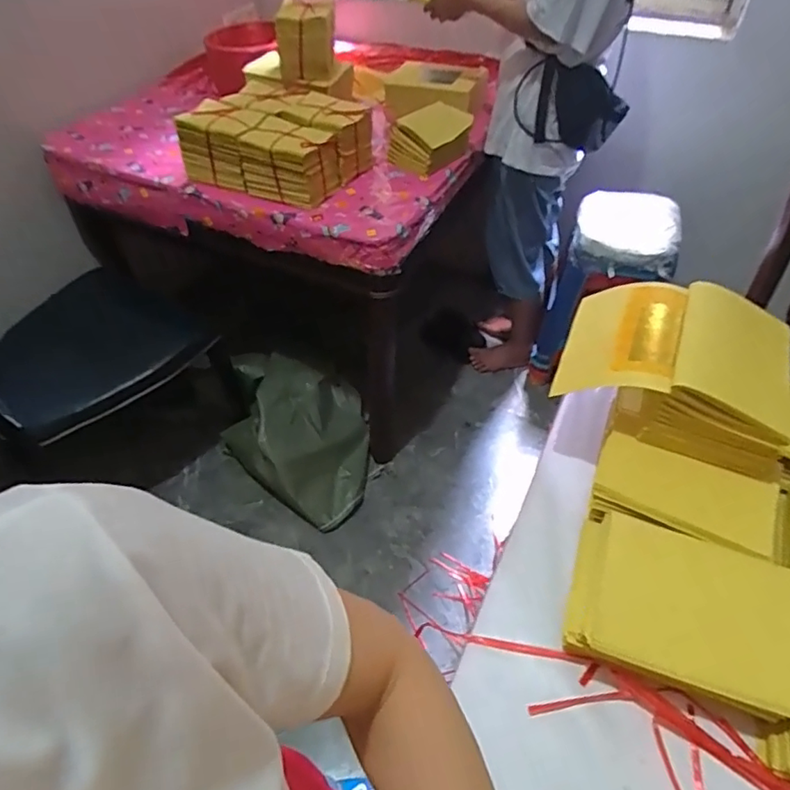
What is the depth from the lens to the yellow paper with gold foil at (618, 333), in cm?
59.6
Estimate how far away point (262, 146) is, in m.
1.14
